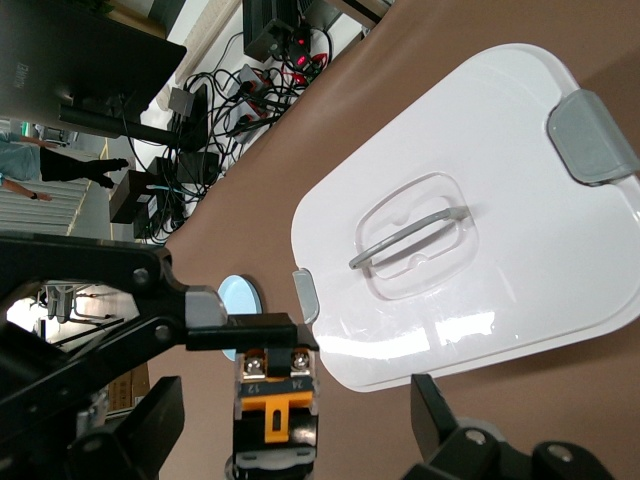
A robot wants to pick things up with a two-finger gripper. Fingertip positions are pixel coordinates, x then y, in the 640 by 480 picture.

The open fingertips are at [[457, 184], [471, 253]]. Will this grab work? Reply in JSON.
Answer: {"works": false, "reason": "slips"}

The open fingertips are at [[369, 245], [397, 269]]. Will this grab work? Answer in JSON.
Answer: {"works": true}

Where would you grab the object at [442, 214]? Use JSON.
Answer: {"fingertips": [[430, 204], [432, 257]]}

